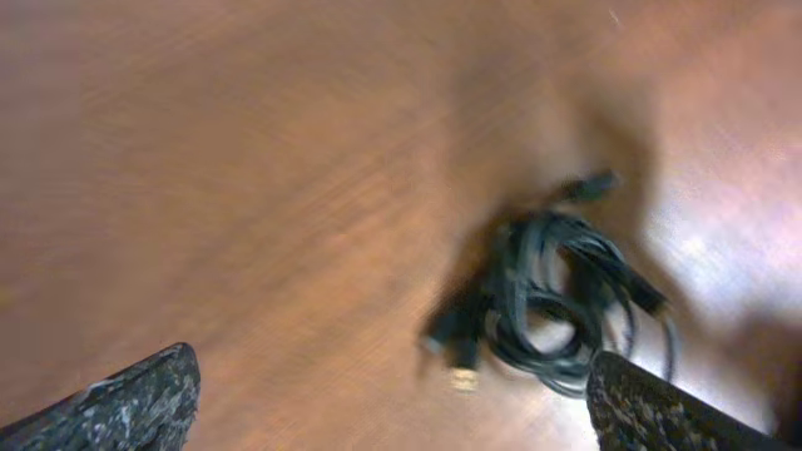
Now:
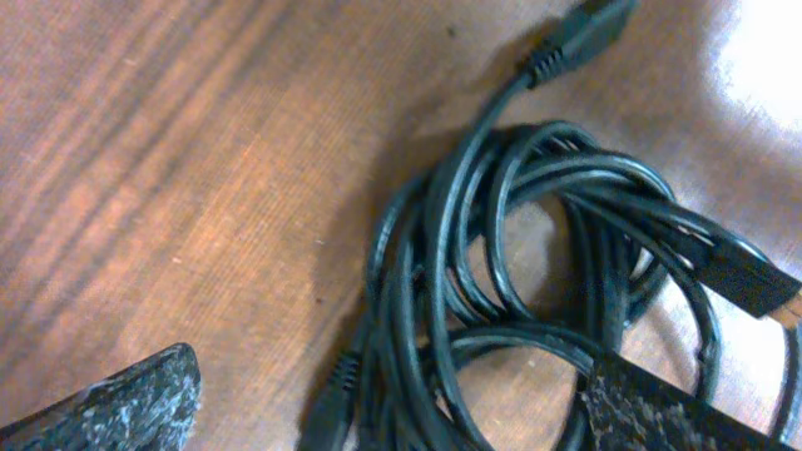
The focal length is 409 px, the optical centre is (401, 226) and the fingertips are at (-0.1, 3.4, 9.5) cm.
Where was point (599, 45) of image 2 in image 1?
[600, 196]
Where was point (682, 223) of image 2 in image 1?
[624, 270]
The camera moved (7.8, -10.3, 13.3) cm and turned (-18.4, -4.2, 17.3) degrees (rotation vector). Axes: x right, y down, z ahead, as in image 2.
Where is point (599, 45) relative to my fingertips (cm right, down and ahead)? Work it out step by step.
Same point in image 1: (600, 196)
Lens distortion: small
With the camera's turn undone = (600, 196) rotated by (18.4, 4.2, -17.3) degrees = (620, -21)
Disparity in y = -21 - 45 = -66 px
Pixels from centre = -21 - 226 = -247 px
Depth = (focal length * move down - pixels from centre * move ahead) / disparity = (409 * (-10.3) - (-247) * 13.3) / (-66) = (-4212.7 - (-3285.1)) / (-66) = -927.6 / (-66) = 14.1 cm
Right of the camera = (x - centre x) * depth / focal length = (599 - 401) * 14.1 / 409 = 6.8 cm
Down from the camera = (y - centre y) * depth / focal length = (45 - 226) * 14.1 / 409 = -6.2 cm
Offset = (right, down, depth) - fingertips = (6.8, -6.2, 14.1) - (-0.1, 3.4, 9.5) = (6.9, -9.6, 4.6) cm
Between the fingers? no
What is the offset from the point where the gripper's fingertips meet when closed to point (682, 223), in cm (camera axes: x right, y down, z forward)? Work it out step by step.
Same point in image 1: (624, 270)
Lens distortion: small
With the camera's turn undone = (624, 270) rotated by (18.4, 4.2, -17.3) degrees = (658, 57)
Disparity in y = 57 - 223 = -166 px
Pixels from centre = 57 - 226 = -169 px
Depth = (focal length * move down - pixels from centre * move ahead) / disparity = (409 * (-10.3) - (-169) * 13.3) / (-166) = (-4212.7 - (-2247.7)) / (-166) = -1965 / (-166) = 11.8 cm
Right of the camera = (x - centre x) * depth / focal length = (682 - 401) * 11.8 / 409 = 8.1 cm
Down from the camera = (y - centre y) * depth / focal length = (223 - 226) * 11.8 / 409 = -0.1 cm
Offset = (right, down, depth) - fingertips = (8.1, -0.1, 11.8) - (-0.1, 3.4, 9.5) = (8.2, -3.5, 2.3) cm
Between the fingers? no
